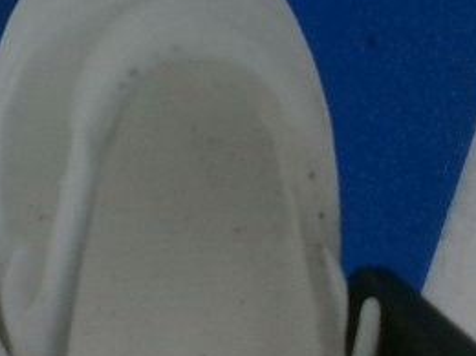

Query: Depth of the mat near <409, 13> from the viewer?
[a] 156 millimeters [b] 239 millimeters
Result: [a] 156 millimeters
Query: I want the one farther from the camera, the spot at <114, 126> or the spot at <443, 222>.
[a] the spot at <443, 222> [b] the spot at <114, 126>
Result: [a] the spot at <443, 222>
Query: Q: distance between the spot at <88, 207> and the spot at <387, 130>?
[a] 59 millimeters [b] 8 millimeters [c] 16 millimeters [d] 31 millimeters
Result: [a] 59 millimeters
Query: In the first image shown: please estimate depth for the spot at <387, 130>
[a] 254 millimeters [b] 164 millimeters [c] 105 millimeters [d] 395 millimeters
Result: [b] 164 millimeters
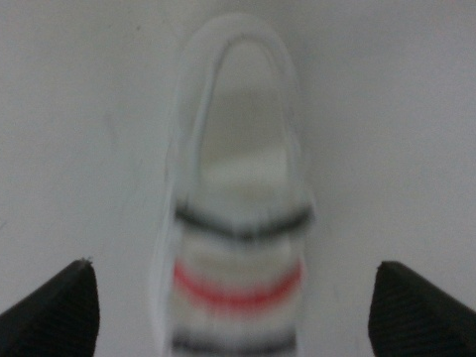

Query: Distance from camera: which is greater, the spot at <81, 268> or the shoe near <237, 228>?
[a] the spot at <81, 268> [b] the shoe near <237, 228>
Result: [b] the shoe near <237, 228>
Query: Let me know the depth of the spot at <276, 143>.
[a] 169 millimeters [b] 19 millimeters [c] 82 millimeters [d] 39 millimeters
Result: [a] 169 millimeters
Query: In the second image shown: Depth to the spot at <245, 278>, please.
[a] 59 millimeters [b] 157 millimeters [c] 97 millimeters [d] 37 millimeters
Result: [b] 157 millimeters
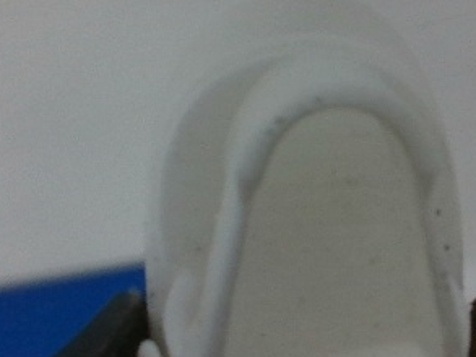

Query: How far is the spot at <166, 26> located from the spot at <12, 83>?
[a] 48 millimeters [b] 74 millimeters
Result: [a] 48 millimeters
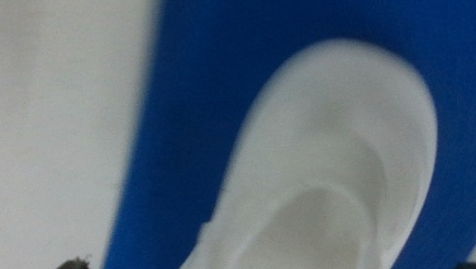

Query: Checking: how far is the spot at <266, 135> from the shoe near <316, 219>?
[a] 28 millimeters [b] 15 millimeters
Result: [a] 28 millimeters
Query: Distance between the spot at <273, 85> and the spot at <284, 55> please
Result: 9 millimeters
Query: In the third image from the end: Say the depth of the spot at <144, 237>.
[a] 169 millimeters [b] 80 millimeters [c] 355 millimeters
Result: [a] 169 millimeters
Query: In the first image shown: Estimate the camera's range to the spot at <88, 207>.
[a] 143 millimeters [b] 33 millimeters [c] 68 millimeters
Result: [a] 143 millimeters
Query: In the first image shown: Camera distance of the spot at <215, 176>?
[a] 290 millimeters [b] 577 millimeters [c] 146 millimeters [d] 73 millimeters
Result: [c] 146 millimeters
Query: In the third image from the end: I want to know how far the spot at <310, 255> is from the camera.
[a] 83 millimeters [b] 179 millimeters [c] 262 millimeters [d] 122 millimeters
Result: [b] 179 millimeters
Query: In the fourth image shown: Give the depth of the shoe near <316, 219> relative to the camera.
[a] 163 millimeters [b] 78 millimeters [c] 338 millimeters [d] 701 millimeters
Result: [a] 163 millimeters
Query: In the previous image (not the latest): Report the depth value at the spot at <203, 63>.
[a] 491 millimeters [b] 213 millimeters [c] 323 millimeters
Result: [b] 213 millimeters
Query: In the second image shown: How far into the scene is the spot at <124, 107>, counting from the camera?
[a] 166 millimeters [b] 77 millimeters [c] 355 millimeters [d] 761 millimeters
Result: [a] 166 millimeters
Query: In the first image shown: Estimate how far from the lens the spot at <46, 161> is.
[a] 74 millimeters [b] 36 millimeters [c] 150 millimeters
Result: [c] 150 millimeters
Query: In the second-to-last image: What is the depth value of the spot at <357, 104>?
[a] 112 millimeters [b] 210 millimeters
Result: [b] 210 millimeters
